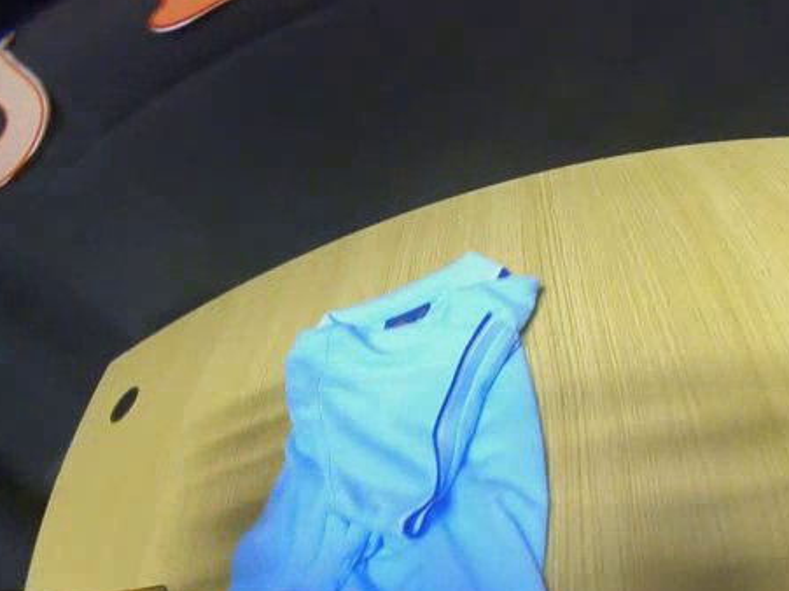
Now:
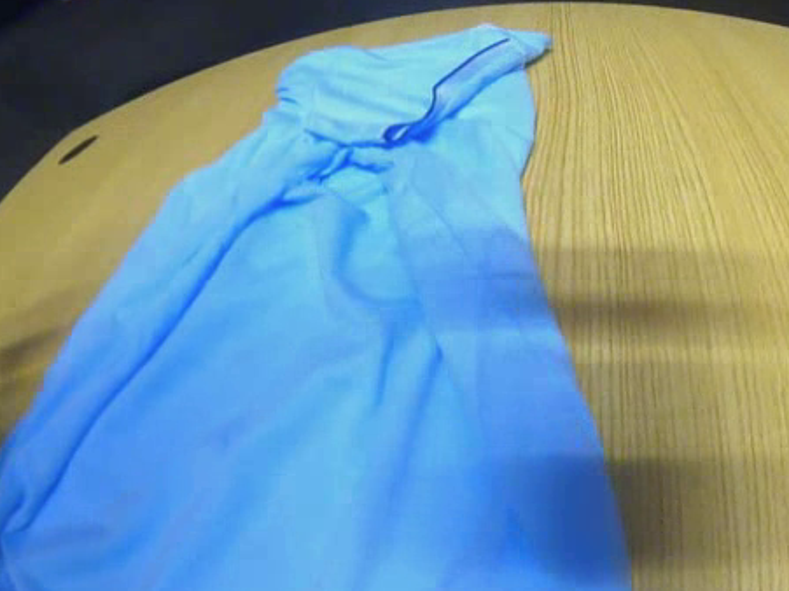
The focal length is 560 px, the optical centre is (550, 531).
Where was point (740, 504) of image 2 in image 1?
out of view
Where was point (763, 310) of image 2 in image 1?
out of view
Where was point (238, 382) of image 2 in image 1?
out of view
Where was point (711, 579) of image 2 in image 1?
out of view
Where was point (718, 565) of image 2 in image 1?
out of view
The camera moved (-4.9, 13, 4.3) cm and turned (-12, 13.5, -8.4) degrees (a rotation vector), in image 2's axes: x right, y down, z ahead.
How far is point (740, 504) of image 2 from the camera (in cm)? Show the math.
Match in image 1: out of view, so can't triangulate
Depth by eye ≈ 17.1 cm
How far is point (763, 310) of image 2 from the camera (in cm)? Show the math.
Match in image 1: out of view, so can't triangulate
Depth by eye ≈ 19.3 cm
